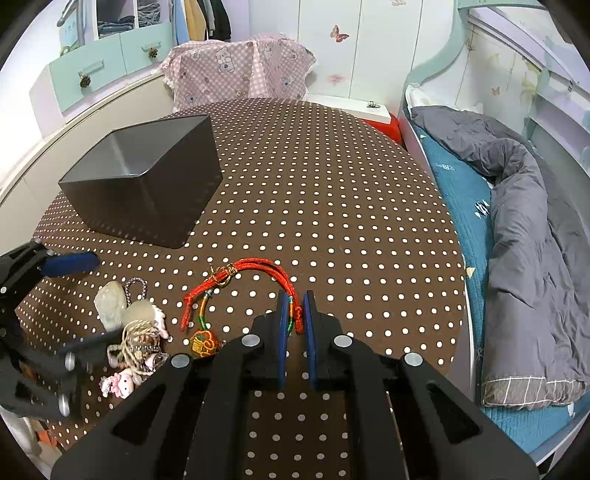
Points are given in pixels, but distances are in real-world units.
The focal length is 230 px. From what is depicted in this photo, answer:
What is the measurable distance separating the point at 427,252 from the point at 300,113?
0.277 m

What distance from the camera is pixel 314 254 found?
0.503ft

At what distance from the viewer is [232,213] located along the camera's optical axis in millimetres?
178

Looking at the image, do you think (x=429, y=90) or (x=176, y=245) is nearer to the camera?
(x=176, y=245)

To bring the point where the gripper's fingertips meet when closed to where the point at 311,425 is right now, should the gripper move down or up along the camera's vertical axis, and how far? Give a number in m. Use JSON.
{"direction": "down", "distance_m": 0.056}

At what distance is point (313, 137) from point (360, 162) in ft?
0.235

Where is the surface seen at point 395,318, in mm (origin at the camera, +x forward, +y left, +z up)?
(124, -62, -47)

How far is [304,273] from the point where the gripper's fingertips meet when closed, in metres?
0.022

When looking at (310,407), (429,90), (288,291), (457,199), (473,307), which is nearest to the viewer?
(310,407)

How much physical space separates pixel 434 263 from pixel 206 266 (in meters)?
0.166

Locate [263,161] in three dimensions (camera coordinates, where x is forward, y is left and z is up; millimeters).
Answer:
(225, 32, 82)

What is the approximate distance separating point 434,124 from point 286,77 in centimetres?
82.9

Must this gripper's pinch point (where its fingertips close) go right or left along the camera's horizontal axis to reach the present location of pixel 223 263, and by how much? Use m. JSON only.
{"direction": "left", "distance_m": 0.048}

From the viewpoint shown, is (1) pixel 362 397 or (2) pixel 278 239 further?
(2) pixel 278 239

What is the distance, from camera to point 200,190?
0.560ft

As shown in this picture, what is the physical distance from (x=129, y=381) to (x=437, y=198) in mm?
291

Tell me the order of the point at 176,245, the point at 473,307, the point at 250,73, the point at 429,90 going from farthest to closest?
the point at 429,90, the point at 250,73, the point at 473,307, the point at 176,245

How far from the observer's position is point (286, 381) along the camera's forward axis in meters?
0.102

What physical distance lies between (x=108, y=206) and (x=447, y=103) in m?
1.796

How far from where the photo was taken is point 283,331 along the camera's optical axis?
8.4cm

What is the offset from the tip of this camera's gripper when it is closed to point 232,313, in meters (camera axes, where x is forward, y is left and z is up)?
(-0.003, 0.037, -0.006)

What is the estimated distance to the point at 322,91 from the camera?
134.7 cm

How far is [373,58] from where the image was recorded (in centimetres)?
107.4

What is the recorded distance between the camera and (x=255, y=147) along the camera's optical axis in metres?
0.247

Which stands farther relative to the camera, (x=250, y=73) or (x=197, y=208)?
(x=250, y=73)

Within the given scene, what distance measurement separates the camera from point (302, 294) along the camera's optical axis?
0.442 feet

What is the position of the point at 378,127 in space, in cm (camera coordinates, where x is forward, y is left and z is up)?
(116.0, -50.0, 67.1)
